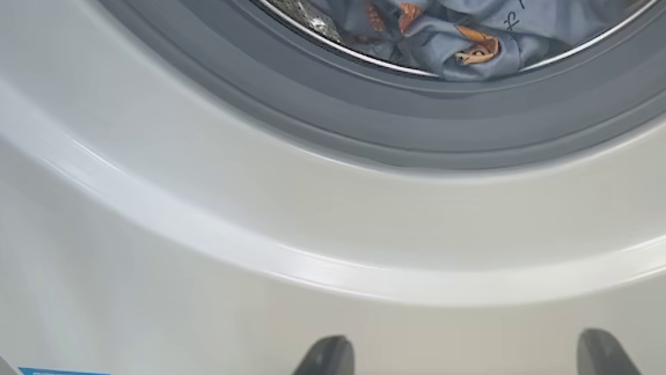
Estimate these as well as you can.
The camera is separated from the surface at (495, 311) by three hundred fourteen millimetres.
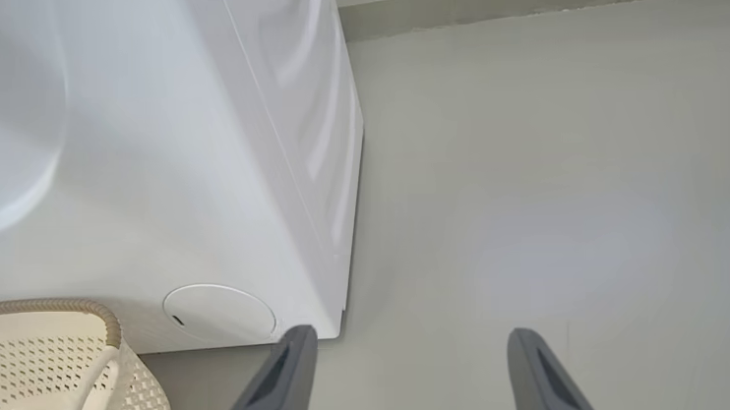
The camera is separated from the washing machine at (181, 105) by three hundred eleven millimetres.
